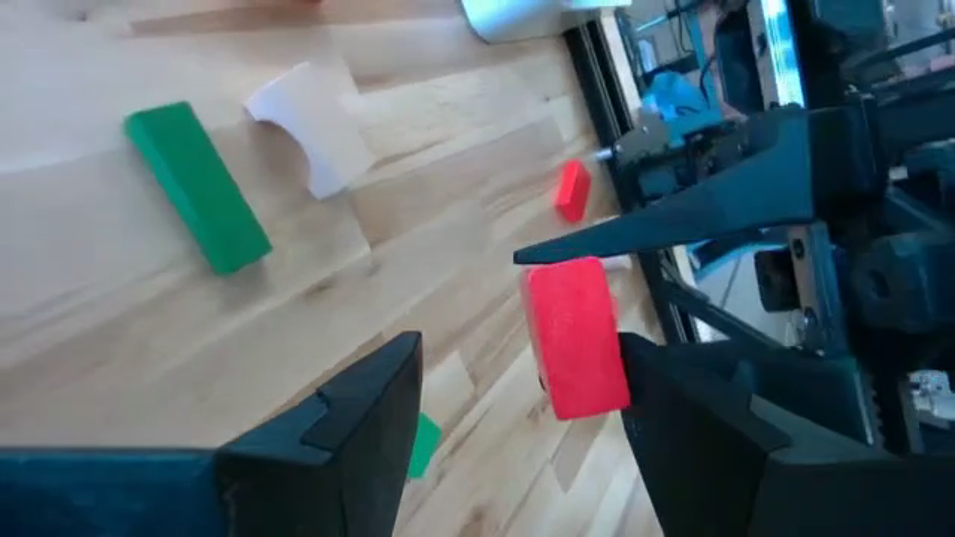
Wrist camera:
If you stood beside the camera facing the same way as the lens, which side is the green bar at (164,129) on, left or right?
left
Which direction would be a mistaken instruction for sliding from the green bar over to the red block at (569,300) in this image, right or left?
left
If you slide a sheet of paper down over the printed photo from its top edge, which of the red block at (569,300) or the green bar gets hidden first?
the green bar
If the image were displayed upside down on a monitor, which of the red block at (569,300) or the green bar would a viewer see further up the screen?
the red block
If a flash went off at the camera, which object would its light reach first, the red block at (569,300) or the green bar?
the red block
Assuming identical actual sizes, which would cover more pixels: the red block at (569,300) or the green bar?
the red block
